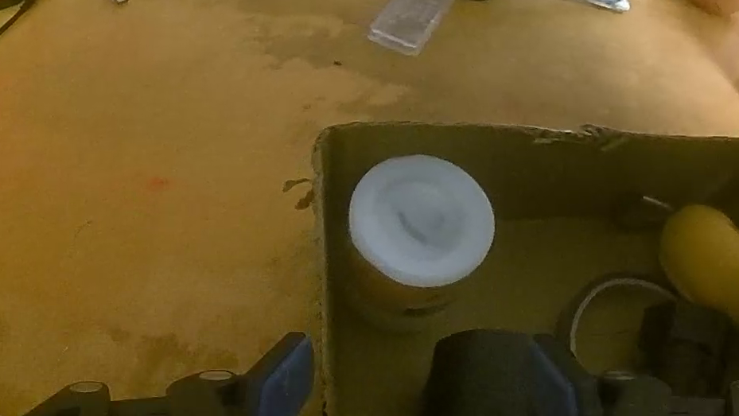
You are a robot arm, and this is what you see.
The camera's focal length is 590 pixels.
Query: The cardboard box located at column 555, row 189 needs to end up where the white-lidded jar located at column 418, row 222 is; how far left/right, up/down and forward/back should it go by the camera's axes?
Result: Left: 6.5 cm, down: 1.5 cm, back: 5.9 cm.
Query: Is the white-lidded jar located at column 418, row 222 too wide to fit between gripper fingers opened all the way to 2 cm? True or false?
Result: True.
